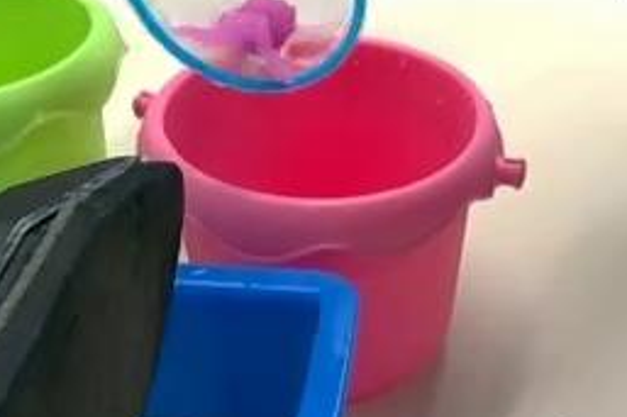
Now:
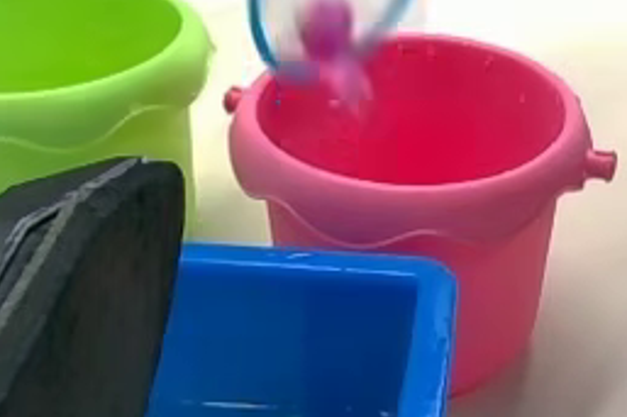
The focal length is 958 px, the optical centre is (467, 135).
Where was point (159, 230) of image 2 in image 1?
on the gripper
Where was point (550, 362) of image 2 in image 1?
[463, 362]
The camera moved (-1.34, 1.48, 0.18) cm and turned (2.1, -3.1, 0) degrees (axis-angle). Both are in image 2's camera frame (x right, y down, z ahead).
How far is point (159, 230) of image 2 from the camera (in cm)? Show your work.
Match in image 1: it moves with the camera, so can't triangulate
Estimated depth ≈ 9.2 cm
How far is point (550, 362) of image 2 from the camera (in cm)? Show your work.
Match in image 1: (463, 362)
Lens distortion: small
Corrected for the turn = (463, 362) rotated by (-2.1, 3.1, 0) degrees = (515, 400)
Parallax in y = 400 - 362 = 38 px
Pixels from centre = 400 - 135 = 265 px
Depth = (focal length * move down - pixels from centre * move ahead) / parallax = (958 * 1.48 - 265 * 0.18) / 38 = (1417.84 - 47.7) / 38 = 1370.14 / 38 = 36.1 cm
